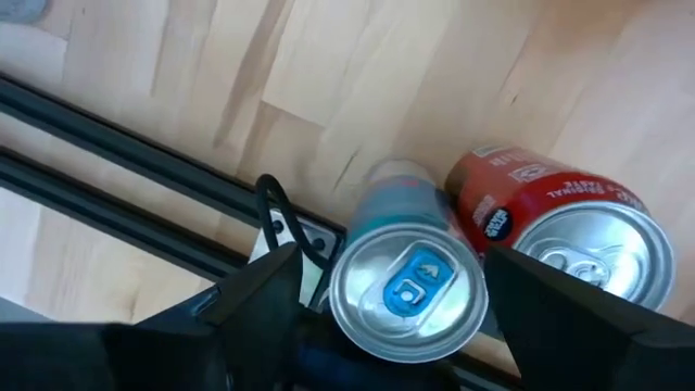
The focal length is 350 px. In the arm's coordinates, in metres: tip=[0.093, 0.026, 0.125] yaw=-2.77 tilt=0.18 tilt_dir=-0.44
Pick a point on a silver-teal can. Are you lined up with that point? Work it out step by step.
Silver-teal can: pixel (407, 284)
Spot straight below the gripper: (384, 252)
Gap right in the image: about 0.008 m
Gap up in the image: about -0.011 m
Image right, in the arm's axes = (cos(yaw), sin(yaw)) = (cos(-2.77), sin(-2.77)) = (-0.932, -0.363)
Image up, in the arm's axes = (-sin(yaw), cos(yaw)) = (0.363, -0.932)
Move = gap right * image right + gap up * image up = 0.008 * (-0.932, -0.363) + (-0.011) * (0.363, -0.932) = (-0.011, 0.007) m
Target = tip + move = (0.093, 0.026) + (-0.011, 0.007) = (0.082, 0.033) m
Distance to move = sqrt((-0.011)^2 + 0.007^2) = 0.013 m
Lined up (within 0.02 m)? 0.013 < 0.02, so yes
